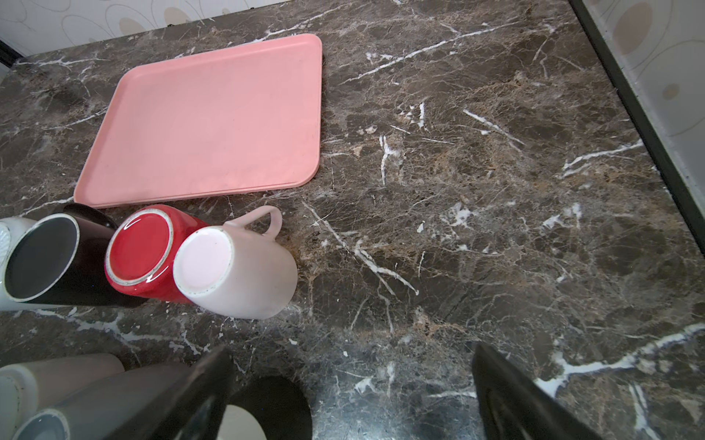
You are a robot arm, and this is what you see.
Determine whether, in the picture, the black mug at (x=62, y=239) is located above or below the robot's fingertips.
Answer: above
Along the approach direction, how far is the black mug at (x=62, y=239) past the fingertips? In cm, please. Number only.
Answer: 13.7
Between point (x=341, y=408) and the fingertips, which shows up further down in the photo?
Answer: point (x=341, y=408)
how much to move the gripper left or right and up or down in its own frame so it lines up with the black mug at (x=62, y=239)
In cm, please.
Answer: left: 27.8 and down: 3.4
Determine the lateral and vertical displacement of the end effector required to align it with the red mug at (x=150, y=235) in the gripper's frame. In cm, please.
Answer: left: 19.2 and down: 3.0
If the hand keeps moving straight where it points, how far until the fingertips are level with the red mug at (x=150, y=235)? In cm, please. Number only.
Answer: 13.8
